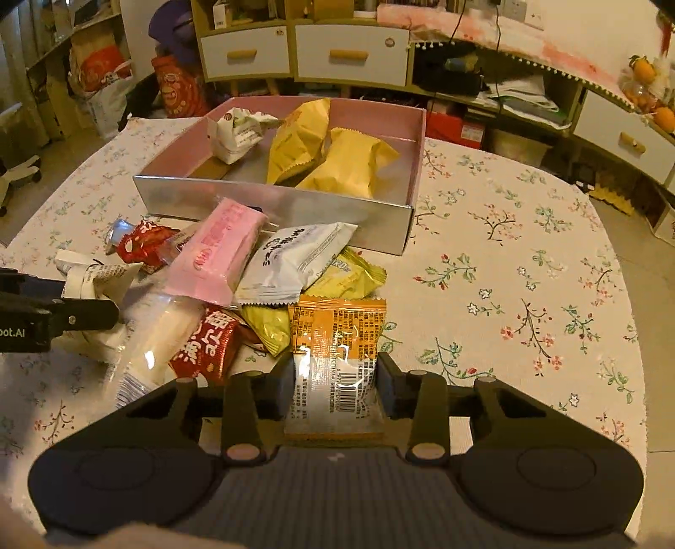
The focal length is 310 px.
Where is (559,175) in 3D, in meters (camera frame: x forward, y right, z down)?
(0.885, 0.828, -0.413)

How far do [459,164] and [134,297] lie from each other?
352 mm

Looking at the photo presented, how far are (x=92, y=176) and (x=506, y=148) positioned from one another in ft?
3.73

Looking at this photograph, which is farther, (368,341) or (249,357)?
(249,357)

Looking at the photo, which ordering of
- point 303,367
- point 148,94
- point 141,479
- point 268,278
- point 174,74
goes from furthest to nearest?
point 148,94 > point 174,74 > point 268,278 > point 303,367 > point 141,479

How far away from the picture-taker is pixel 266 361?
0.18 metres

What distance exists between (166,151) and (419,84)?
849 millimetres

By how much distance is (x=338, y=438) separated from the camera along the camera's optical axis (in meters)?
0.12

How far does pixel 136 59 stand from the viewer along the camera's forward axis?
1.14 m

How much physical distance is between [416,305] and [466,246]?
0.08 metres

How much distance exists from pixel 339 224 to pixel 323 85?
99.3 centimetres

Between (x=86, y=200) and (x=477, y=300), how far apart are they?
18.44 inches

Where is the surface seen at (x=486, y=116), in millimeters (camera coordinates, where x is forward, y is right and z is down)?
(808, 482, -545)

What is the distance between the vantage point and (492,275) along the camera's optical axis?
0.728 ft

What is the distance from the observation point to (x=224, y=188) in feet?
0.73

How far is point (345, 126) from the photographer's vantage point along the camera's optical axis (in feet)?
1.16

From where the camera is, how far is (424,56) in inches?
28.36

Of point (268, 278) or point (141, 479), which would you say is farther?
point (268, 278)

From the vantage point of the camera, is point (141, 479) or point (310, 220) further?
point (310, 220)

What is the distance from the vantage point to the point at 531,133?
2.634 feet

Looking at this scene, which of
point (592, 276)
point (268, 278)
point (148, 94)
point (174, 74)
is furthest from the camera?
point (148, 94)

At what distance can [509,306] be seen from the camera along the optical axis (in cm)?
20.4

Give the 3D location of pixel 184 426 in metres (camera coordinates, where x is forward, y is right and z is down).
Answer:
(0.064, -0.036, 0.033)
